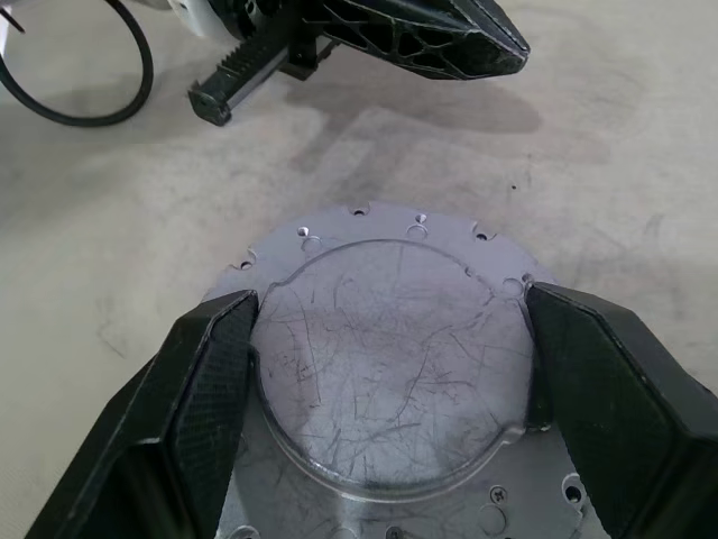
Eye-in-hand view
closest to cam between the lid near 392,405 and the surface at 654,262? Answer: The closer one is the lid near 392,405.
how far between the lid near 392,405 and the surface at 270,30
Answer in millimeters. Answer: Best guess: 107mm.
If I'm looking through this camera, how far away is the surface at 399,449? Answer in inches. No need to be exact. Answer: I'd say 3in.
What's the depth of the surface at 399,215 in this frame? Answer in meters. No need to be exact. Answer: Looks like 0.12m.
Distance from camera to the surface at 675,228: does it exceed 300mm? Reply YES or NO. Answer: NO.
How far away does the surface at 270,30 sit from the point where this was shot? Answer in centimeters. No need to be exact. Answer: The camera is 13cm from the surface at 270,30.
